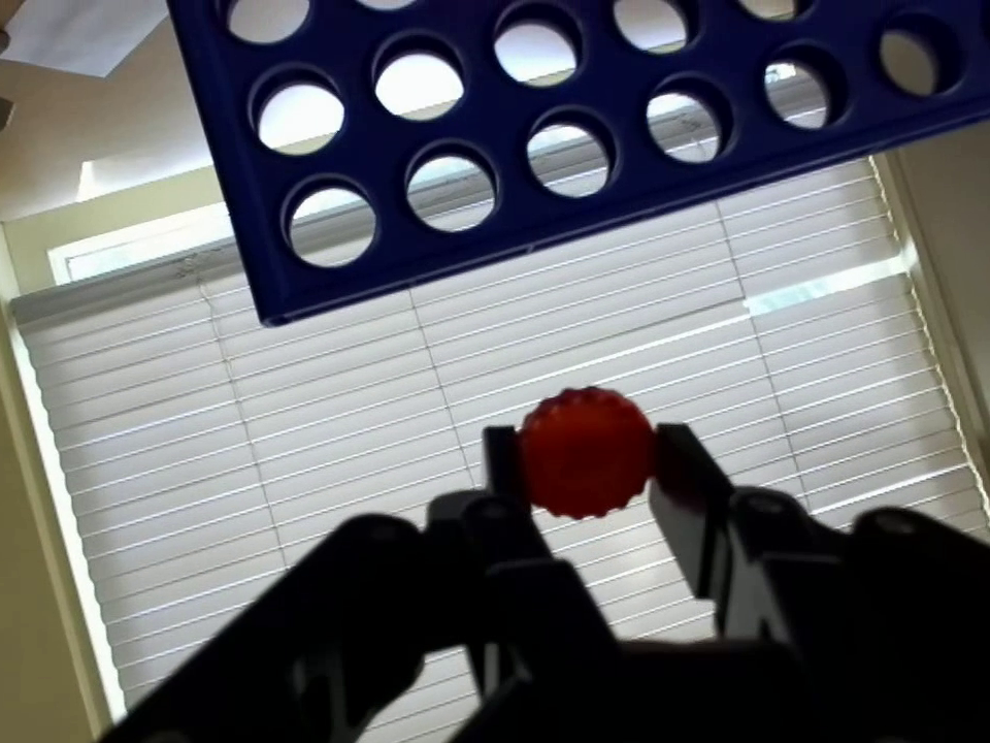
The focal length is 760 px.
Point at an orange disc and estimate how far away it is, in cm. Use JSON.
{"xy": [585, 437], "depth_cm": 15.2}
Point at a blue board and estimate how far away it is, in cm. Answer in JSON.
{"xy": [347, 39], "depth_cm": 20.6}
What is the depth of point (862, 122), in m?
0.211
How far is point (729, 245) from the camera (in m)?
0.775
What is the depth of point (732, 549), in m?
0.120
